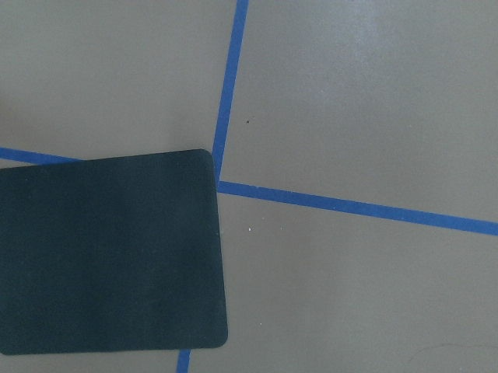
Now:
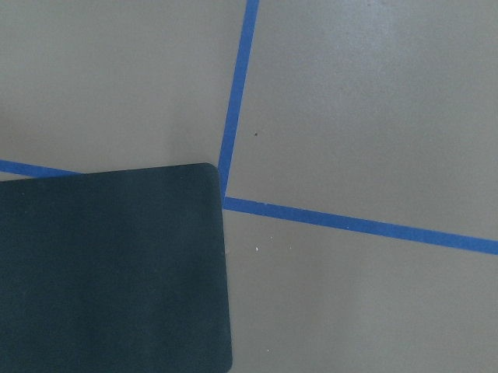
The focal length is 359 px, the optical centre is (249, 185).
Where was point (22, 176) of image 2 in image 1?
[26, 163]
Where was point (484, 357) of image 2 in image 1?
[460, 326]
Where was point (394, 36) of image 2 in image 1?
[376, 28]
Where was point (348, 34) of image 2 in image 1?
[333, 27]
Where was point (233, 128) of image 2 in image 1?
[226, 116]
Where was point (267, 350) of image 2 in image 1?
[259, 323]
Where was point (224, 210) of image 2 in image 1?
[218, 193]
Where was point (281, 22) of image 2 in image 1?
[270, 16]
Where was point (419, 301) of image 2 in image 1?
[400, 275]
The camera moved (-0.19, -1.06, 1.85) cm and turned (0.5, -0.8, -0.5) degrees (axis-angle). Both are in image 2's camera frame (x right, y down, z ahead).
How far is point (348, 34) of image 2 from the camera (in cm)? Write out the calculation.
Match in image 1: (333, 27)
Lens distortion: small
Corrected for the turn = (333, 27) rotated by (-0.5, 0.8, 0.5) degrees = (339, 31)
Parallax in x = 339 - 348 = -9 px, too small to triangulate
Depth: about 27.7 cm
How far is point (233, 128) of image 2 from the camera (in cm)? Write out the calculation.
Match in image 1: (226, 116)
Lens distortion: small
Corrected for the turn = (226, 116) rotated by (-0.5, 0.8, 0.5) degrees = (232, 119)
Parallax in y = 119 - 128 = -9 px, too small to triangulate
Depth: about 28.4 cm
